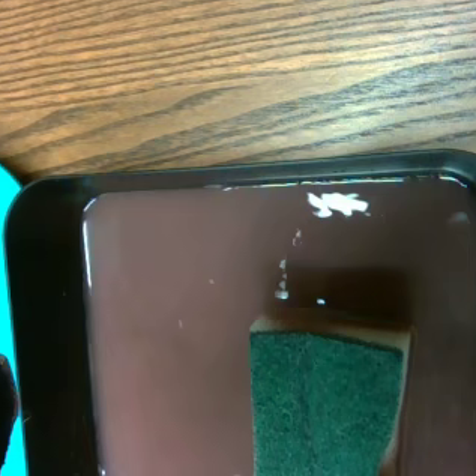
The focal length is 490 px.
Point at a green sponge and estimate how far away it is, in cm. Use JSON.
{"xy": [326, 376], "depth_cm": 16.6}
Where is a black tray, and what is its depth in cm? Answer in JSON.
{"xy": [42, 234], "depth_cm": 20.3}
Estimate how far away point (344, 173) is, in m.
0.185
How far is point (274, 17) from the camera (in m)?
0.195
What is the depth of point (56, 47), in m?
0.227
